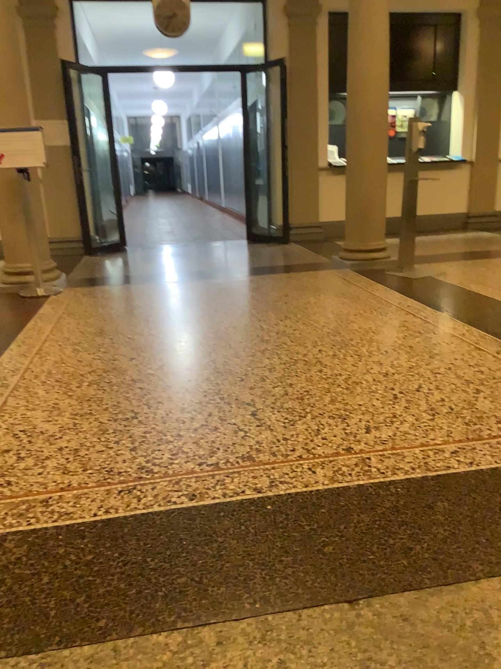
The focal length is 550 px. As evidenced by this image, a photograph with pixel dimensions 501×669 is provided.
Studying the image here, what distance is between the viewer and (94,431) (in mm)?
2164

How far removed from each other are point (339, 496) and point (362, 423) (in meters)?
0.52

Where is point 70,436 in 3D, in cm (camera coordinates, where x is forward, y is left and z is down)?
(213, 69, 42)

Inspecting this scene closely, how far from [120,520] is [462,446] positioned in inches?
46.2

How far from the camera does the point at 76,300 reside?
14.8 feet

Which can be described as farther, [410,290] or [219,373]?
[410,290]

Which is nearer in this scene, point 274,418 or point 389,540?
point 389,540

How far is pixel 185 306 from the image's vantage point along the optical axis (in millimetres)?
4164

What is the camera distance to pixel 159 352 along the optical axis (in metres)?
3.12

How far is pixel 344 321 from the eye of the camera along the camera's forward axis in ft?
11.8

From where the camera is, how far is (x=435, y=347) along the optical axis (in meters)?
3.01

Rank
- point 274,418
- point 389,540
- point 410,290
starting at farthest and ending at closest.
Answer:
point 410,290 > point 274,418 > point 389,540

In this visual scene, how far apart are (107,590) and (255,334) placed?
217 cm

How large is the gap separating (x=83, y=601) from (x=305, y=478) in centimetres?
76

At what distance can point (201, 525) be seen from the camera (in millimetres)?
1545

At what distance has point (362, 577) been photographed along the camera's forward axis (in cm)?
132

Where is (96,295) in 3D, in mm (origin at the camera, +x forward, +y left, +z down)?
(4641, 1281, -267)

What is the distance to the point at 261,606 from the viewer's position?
49.4 inches

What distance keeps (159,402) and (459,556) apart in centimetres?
141

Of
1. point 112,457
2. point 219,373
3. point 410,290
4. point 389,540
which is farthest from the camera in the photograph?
point 410,290

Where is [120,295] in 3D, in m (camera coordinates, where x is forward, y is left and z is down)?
(4.60, 1.08, -0.26)

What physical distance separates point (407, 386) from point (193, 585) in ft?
4.82

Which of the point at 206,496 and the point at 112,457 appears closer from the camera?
the point at 206,496
